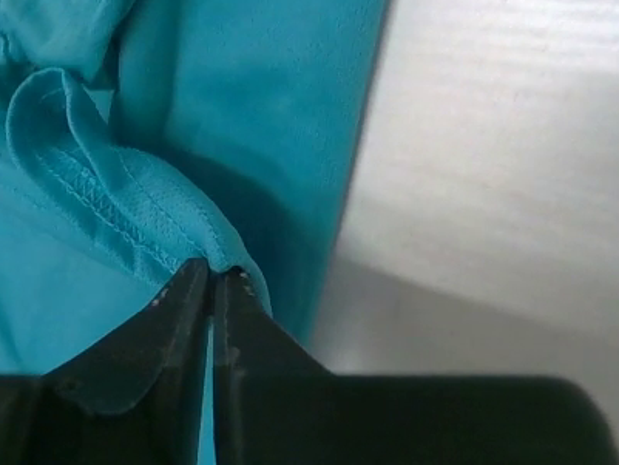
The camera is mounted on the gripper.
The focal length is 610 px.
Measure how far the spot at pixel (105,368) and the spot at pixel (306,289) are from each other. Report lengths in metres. ~0.109 meters
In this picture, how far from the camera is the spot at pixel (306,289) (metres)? ~0.185 meters
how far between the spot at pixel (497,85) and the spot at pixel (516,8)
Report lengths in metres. ~0.017 meters
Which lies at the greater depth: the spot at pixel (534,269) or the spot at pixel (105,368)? The spot at pixel (534,269)
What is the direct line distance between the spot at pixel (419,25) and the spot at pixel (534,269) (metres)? ~0.065 meters
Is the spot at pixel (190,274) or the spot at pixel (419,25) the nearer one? The spot at pixel (190,274)
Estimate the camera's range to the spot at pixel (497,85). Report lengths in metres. ~0.144 meters
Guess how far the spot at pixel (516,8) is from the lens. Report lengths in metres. ~0.138 meters
